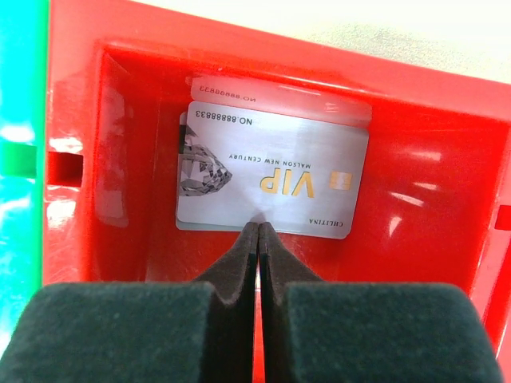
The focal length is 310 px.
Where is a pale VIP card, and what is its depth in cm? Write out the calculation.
Position in the image: (256, 167)
Edge pixels: (182, 160), (357, 188)
Apparent span = sqrt((357 - 182)**2 + (188 - 160)**2) = 177 px
Physical span ~ 8.3 cm
Depth = focal length * physical span / apparent span = 310 * 8.3 / 177 = 14.5 cm
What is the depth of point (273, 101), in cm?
13.4
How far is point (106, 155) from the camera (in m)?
0.072
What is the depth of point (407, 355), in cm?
3.0
